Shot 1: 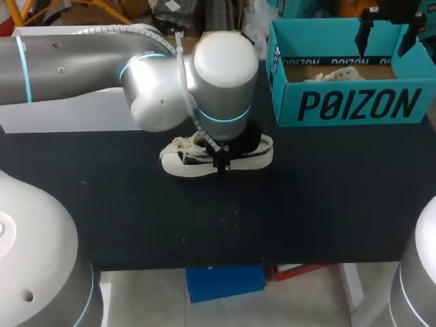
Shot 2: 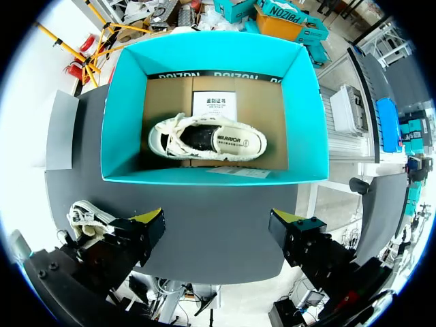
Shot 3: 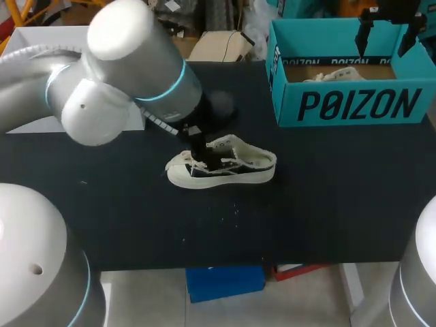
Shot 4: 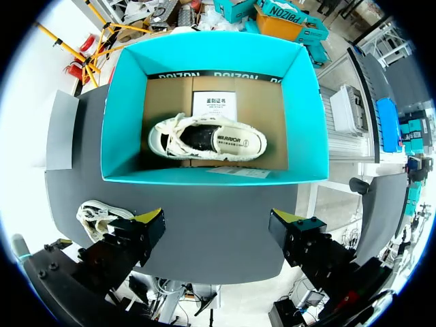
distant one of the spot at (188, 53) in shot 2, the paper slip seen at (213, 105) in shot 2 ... The paper slip seen at (213, 105) in shot 2
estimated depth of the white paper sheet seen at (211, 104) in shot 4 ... 34.5 centimetres
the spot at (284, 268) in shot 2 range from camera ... 109.4 centimetres
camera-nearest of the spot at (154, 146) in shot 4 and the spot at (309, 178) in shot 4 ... The spot at (309, 178) in shot 4
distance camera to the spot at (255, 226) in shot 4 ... 35.2 centimetres
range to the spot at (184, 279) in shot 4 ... 35.2 centimetres
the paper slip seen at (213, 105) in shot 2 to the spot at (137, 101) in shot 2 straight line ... 19.9 centimetres
